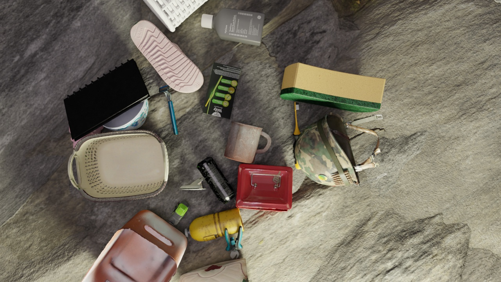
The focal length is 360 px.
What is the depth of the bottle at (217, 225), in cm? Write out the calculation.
Opposite edges: (185, 233), (241, 219)
Physical size ~ 16.9 cm
Size in pixels = sqrt((241 - 185)**2 + (233 - 219)**2) = 58 px
Depth = focal length * physical size / size in pixels = 360 * 16.9 / 58 = 104.9 cm
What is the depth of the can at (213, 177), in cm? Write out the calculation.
Opposite edges: (202, 160), (230, 200)
Physical size ~ 14.1 cm
Size in pixels = sqrt((230 - 202)**2 + (200 - 160)**2) = 49 px
Depth = focal length * physical size / size in pixels = 360 * 14.1 / 49 = 103.6 cm
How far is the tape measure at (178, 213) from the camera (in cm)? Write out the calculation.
Opposite edges: (186, 201), (171, 223)
Physical size ~ 7.8 cm
Size in pixels = sqrt((186 - 171)**2 + (223 - 201)**2) = 27 px
Depth = focal length * physical size / size in pixels = 360 * 7.8 / 27 = 104.0 cm
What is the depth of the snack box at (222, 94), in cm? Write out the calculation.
Opposite edges: (227, 65), (215, 116)
Physical size ~ 15.1 cm
Size in pixels = sqrt((227 - 215)**2 + (116 - 65)**2) = 52 px
Depth = focal length * physical size / size in pixels = 360 * 15.1 / 52 = 104.5 cm
